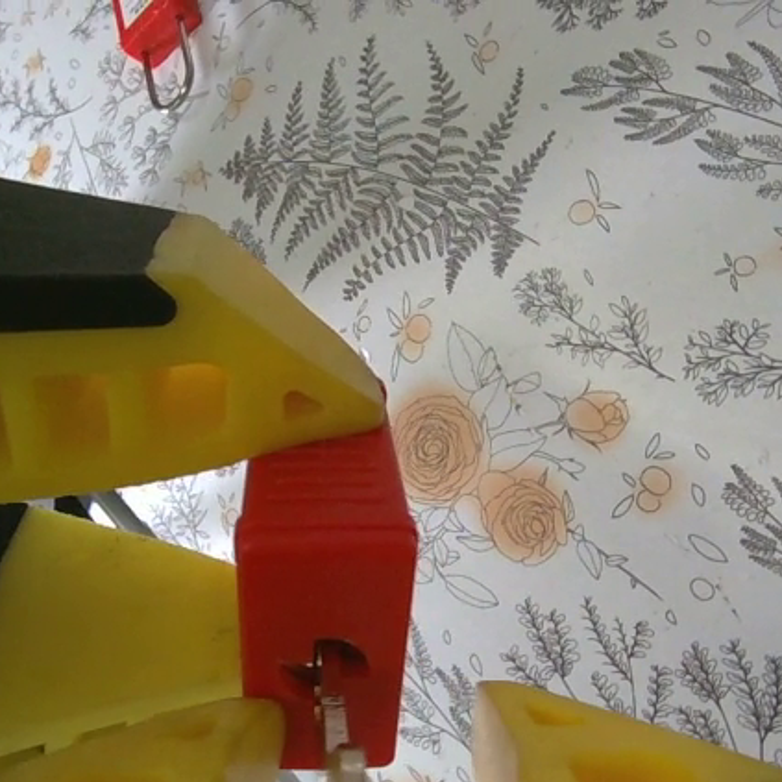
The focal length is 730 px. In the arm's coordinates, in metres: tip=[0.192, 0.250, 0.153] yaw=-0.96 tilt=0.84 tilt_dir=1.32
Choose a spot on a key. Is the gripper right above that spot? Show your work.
Key: at (339, 731)
Where the gripper would land: (367, 718)
Gap right in the image ~ 0.002 m
Gap up in the image ~ 0.000 m
Image right, in the arm's axes = (cos(yaw), sin(yaw)) = (cos(-0.96), sin(-0.96)) = (0.574, -0.819)
Image up, in the arm's axes = (-sin(yaw), cos(yaw)) = (0.819, 0.574)
Move = gap right * image right + gap up * image up = 0.002 * (0.574, -0.819) + 0.000 * (0.819, 0.574) = (0.001, -0.002) m
Target = tip + move = (0.192, 0.250) + (0.001, -0.002) = (0.193, 0.248) m
Length of the move = sqrt(0.001**2 + (-0.002)**2) = 0.002 m
Lined up (within 0.02 m)? 0.002 < 0.02, so yes
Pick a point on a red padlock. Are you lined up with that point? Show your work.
Red padlock: at (326, 555)
Where the gripper would land: (367, 718)
Gap right in the image ~ 0.008 m (measured in the arm's xy plane; from this camera angle, the point appears left of the landing spot)
Gap up in the image ~ 0.020 m
Image right, in the arm's axes = (cos(yaw), sin(yaw)) = (cos(-0.96), sin(-0.96)) = (0.574, -0.819)
Image up, in the arm's axes = (-sin(yaw), cos(yaw)) = (0.819, 0.574)
Move = gap right * image right + gap up * image up = 0.008 * (0.574, -0.819) + 0.020 * (0.819, 0.574) = (0.021, 0.005) m
Target = tip + move = (0.192, 0.250) + (0.021, 0.005) = (0.213, 0.255) m
Length of the move = sqrt(0.021**2 + 0.005**2) = 0.022 m
Lined up (within 0.02 m)? 0.022 >= 0.02, so no
